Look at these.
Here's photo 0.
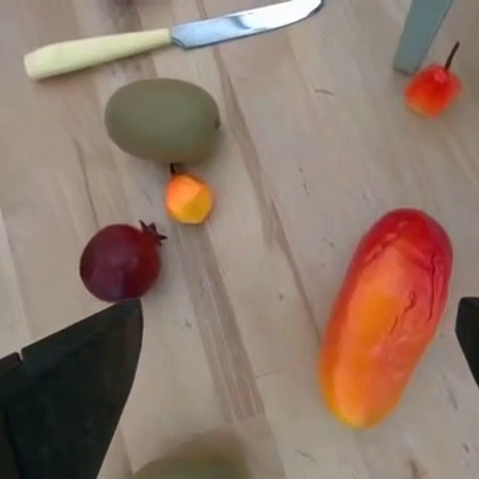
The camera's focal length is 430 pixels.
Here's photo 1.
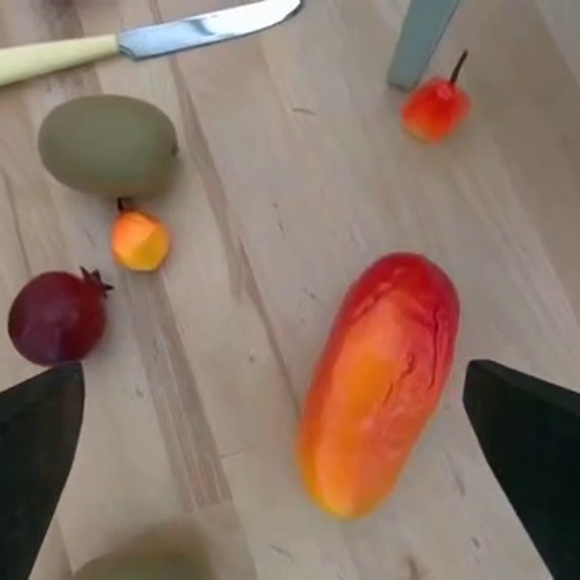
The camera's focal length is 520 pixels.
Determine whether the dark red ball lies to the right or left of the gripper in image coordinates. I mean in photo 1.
left
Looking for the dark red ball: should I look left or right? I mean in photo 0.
left
